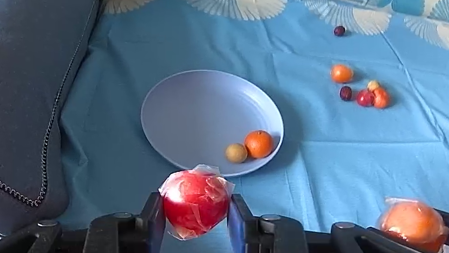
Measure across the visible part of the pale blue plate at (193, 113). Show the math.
Actual span ≈ 19.9 cm
Edges: (141, 109), (283, 135)
Span in pixels = sqrt((283 - 141)^2 + (135 - 109)^2) = 144 px
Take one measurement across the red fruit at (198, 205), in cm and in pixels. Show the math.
Actual span ≈ 2.8 cm
Edges: (191, 170), (204, 232)
Span in pixels = sqrt((204 - 191)^2 + (232 - 170)^2) = 63 px
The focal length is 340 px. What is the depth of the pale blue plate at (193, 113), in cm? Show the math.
Depth = focal length * actual span / span in pixels = 340 * 19.9 / 144 = 47.0 cm
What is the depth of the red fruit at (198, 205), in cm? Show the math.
Depth = focal length * actual span / span in pixels = 340 * 2.8 / 63 = 15.1 cm
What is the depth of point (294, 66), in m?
0.610
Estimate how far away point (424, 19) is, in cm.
81.4
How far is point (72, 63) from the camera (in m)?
0.505
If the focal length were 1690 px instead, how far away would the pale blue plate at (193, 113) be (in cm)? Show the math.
Depth = focal length * actual span / span in pixels = 1690 * 19.9 / 144 = 233.5 cm
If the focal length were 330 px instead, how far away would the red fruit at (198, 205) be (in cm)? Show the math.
Depth = focal length * actual span / span in pixels = 330 * 2.8 / 63 = 14.7 cm
